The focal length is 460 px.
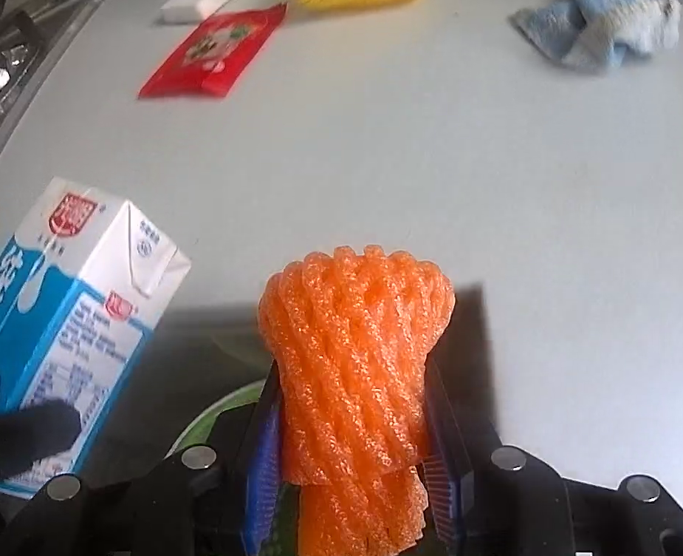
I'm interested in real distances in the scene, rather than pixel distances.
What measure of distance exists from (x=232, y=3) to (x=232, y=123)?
191 millimetres

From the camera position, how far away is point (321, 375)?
3.61 inches

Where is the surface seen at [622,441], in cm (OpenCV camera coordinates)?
(10.9, 6.5, 14.6)

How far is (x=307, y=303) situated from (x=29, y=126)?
17.03 inches

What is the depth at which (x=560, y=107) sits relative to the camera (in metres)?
0.228

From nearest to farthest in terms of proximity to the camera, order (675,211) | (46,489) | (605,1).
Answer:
(46,489) < (675,211) < (605,1)

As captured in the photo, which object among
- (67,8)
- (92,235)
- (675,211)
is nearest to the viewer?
(92,235)

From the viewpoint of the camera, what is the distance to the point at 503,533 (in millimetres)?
61

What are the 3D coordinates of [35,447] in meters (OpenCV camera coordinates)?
(-0.090, 0.050, 0.105)

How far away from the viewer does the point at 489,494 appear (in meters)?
0.069

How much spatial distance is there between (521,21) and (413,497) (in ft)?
1.004

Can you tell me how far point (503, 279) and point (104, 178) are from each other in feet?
0.862

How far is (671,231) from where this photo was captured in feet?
0.589

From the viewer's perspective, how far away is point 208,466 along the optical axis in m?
0.076

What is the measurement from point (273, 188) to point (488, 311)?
130 millimetres

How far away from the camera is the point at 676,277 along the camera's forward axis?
0.169 metres

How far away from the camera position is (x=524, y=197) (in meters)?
0.206

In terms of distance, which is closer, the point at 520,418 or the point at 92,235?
the point at 92,235

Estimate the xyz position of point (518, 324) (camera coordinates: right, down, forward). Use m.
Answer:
(0.073, 0.020, 0.179)

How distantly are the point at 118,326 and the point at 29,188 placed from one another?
0.877 feet

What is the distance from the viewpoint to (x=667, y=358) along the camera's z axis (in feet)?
0.509

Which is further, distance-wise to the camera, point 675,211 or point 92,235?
point 675,211

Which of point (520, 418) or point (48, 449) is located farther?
point (520, 418)
